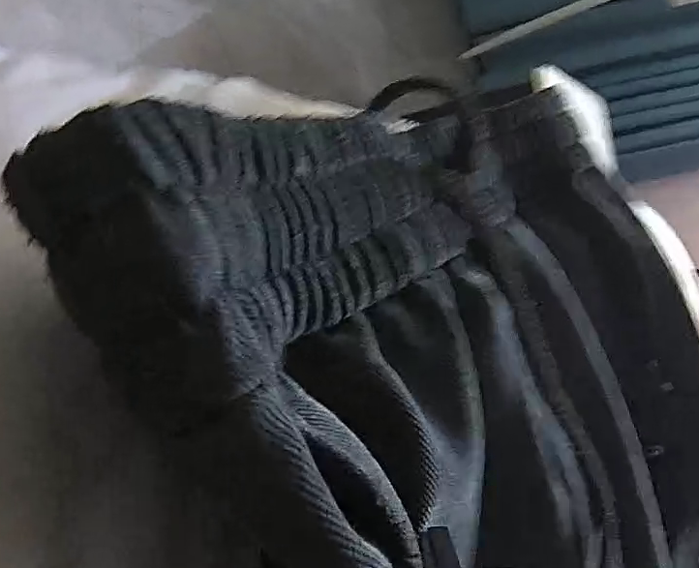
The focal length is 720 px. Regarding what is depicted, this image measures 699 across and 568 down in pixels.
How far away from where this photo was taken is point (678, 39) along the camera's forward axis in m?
1.744

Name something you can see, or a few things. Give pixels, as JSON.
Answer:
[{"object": "knotted drawstring", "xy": [467, 171]}]

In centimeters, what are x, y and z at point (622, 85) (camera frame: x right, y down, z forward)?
(73.8, -56.5, 184.7)

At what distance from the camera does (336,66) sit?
149.4 cm

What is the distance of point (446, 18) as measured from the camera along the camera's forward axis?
1.982 meters

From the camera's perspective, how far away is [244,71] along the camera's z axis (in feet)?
4.100

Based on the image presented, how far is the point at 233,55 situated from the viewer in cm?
123.5

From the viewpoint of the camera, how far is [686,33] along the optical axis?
173.3cm

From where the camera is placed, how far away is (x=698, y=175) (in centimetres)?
181.1

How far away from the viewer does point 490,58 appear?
2.017 m
